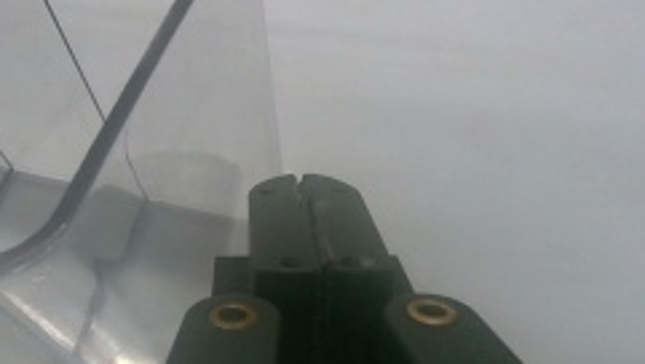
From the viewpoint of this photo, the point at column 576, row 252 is 14.2 cm away.
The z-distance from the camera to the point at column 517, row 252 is 14.2 cm.
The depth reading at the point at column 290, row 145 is 16.6 cm.
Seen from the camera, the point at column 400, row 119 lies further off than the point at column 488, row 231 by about 2.3 cm.
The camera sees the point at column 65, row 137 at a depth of 17.2 cm.
